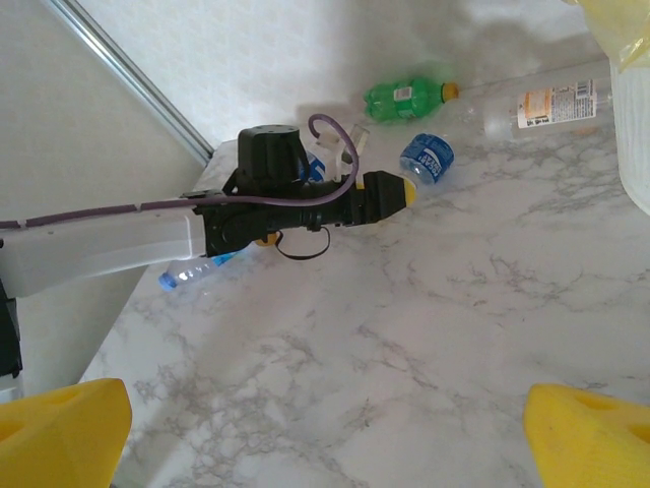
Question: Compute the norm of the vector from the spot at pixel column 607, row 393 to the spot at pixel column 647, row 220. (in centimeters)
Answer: Around 18.9 centimeters.

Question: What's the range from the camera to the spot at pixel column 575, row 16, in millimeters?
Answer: Around 523 millimeters.

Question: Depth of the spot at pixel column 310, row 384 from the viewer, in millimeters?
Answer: Around 494 millimeters.

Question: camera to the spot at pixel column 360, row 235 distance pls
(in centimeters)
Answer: Around 59.5 centimeters.

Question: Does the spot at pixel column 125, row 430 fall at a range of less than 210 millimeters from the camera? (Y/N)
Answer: Y.

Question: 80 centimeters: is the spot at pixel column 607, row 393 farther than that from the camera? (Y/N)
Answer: N.

